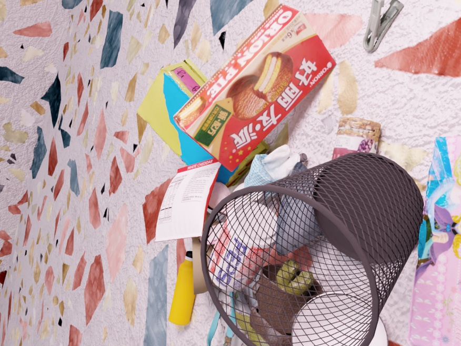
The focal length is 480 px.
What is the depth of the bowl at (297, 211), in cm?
68.1
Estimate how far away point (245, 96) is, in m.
0.696
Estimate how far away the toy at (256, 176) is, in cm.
77.0
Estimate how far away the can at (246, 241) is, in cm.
71.3
